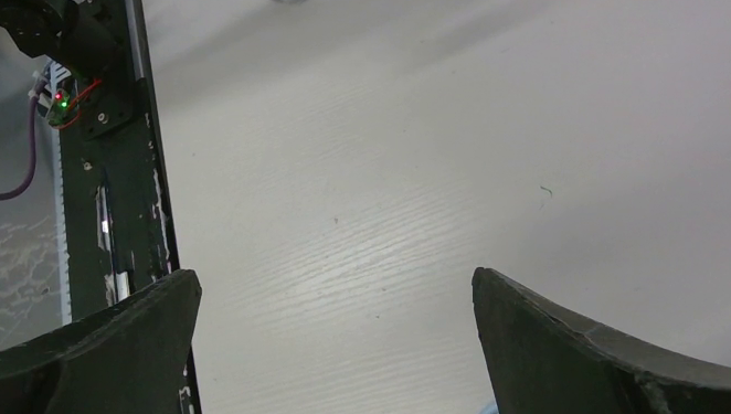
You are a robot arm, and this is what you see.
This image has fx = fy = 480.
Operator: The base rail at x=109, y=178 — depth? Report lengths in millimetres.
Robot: I'd estimate 470 millimetres.
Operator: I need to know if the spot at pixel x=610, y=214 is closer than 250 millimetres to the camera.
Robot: No
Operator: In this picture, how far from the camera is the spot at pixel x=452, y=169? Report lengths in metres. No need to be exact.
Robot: About 0.37 metres.
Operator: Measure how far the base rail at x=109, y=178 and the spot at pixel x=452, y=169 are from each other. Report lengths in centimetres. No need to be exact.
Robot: Close to 34 centimetres.
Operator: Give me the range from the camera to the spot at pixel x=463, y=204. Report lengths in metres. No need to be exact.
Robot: Close to 0.36 metres.
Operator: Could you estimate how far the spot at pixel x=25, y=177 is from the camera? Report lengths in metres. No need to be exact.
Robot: The depth is 0.50 metres.
